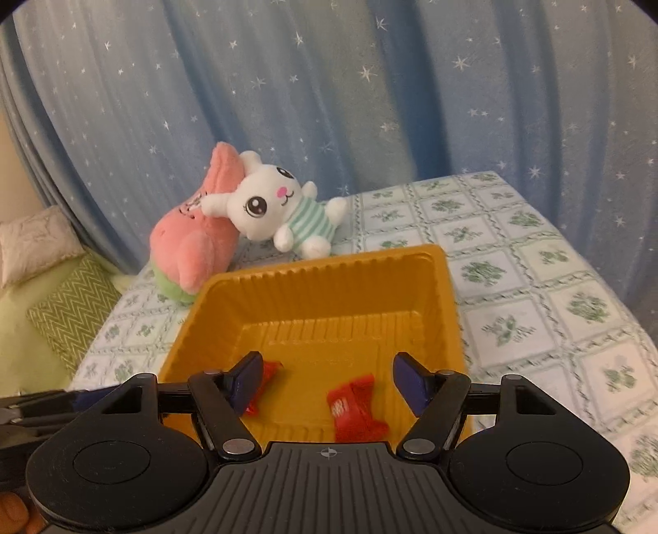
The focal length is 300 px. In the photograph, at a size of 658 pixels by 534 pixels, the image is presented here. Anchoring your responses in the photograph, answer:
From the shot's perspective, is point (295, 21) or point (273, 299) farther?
point (295, 21)

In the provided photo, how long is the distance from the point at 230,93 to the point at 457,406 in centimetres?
70.2

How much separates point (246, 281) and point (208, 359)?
3.77 inches

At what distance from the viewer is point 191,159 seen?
2.348ft

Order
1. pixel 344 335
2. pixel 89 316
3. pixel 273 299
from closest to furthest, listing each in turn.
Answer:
1. pixel 344 335
2. pixel 273 299
3. pixel 89 316

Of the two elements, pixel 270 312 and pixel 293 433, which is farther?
pixel 270 312

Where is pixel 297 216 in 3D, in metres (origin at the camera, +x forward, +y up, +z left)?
(0.403, 0.091, 0.042)

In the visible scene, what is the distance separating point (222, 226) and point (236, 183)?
0.064 meters

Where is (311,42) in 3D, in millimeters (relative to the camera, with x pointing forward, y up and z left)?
(453, 459, 31)

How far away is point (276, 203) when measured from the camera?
0.387 m

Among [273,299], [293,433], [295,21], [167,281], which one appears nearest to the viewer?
[293,433]

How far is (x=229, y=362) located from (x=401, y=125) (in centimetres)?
45.6

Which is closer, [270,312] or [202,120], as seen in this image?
[270,312]

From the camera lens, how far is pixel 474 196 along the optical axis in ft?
1.462

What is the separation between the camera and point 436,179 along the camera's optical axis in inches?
20.91

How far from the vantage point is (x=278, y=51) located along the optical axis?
1.602ft

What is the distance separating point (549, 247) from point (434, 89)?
37.4 centimetres

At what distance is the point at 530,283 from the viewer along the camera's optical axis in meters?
0.286

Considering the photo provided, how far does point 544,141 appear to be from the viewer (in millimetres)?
471

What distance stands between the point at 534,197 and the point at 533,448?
71.0 centimetres

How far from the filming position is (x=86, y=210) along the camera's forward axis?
0.967 m

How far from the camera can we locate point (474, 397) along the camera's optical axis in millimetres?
81

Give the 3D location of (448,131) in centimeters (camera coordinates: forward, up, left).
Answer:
(52.5, 30.3, -23.8)
